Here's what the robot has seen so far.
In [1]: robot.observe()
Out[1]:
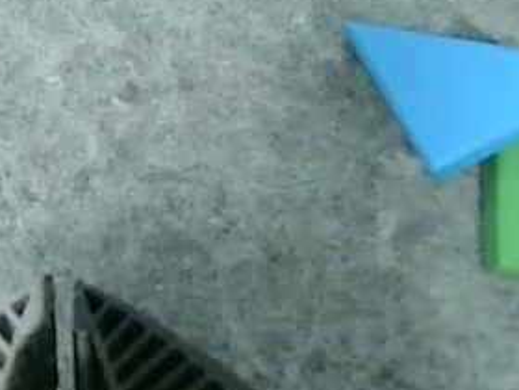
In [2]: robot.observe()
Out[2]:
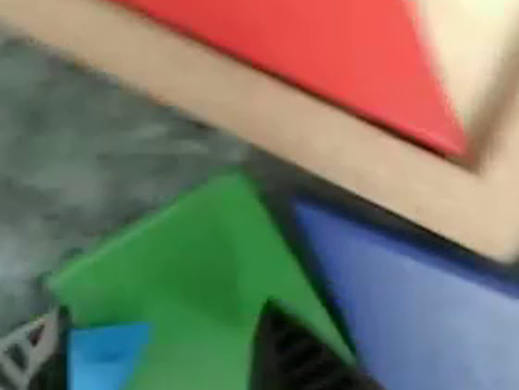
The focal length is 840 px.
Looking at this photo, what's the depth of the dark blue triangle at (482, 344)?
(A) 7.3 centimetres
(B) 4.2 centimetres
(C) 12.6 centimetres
(C) 12.6 centimetres
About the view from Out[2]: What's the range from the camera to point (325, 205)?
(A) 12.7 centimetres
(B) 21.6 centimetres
(A) 12.7 centimetres
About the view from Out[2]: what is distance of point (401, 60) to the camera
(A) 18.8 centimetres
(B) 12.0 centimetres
(B) 12.0 centimetres
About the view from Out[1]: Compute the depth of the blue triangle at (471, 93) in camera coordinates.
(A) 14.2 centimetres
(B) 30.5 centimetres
(A) 14.2 centimetres
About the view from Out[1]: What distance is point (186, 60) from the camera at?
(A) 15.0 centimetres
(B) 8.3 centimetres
(A) 15.0 centimetres
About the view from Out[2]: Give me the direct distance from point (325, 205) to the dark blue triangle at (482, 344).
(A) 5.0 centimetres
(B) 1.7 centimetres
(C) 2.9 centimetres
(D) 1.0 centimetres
(C) 2.9 centimetres
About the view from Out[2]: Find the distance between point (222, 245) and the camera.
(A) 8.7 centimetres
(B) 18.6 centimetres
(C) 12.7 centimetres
(C) 12.7 centimetres
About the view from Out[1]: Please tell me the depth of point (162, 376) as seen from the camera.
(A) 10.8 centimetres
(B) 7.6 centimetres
(A) 10.8 centimetres
